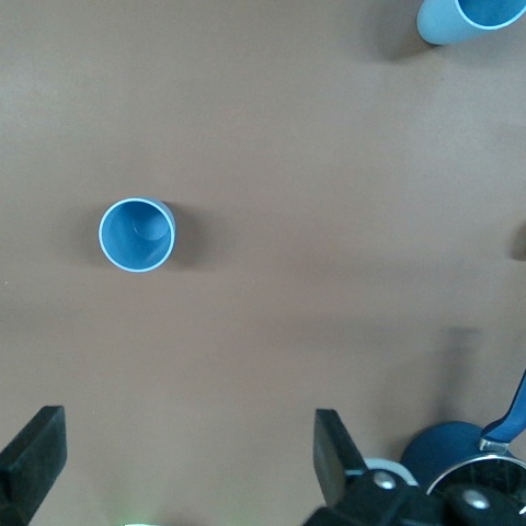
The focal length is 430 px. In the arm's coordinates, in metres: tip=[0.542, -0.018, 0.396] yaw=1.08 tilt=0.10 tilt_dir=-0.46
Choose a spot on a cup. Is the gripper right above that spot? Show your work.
Cup: at (137, 227)
Where the gripper would land: (209, 245)
Gap right in the image ≈ -0.092 m
Gap up in the image ≈ 0.027 m
Image right, in the arm's axes = (cos(yaw), sin(yaw)) = (cos(1.08), sin(1.08)) = (0.471, 0.882)
Image up, in the arm's axes = (-sin(yaw), cos(yaw)) = (-0.882, 0.471)
Move = gap right × image right + gap up × image up = -0.092 × (0.471, 0.882) + 0.027 × (-0.882, 0.471) = (-0.067, -0.068) m
New position = tip + move = (0.542, -0.018) + (-0.067, -0.068) = (0.475, -0.086) m
Length of the move = √((-0.067)² + (-0.068)²) = 0.095 m
Lined up (within 0.02 m)? 0.095 ≥ 0.02, so no
